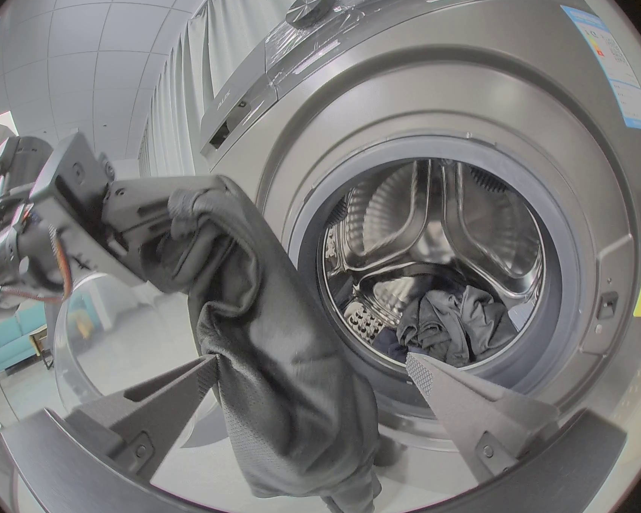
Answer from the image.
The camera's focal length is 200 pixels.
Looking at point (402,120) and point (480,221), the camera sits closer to point (402,120).
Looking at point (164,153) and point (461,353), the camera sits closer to point (461,353).
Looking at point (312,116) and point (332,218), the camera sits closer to point (312,116).
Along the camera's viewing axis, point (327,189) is 19.3 centimetres out.
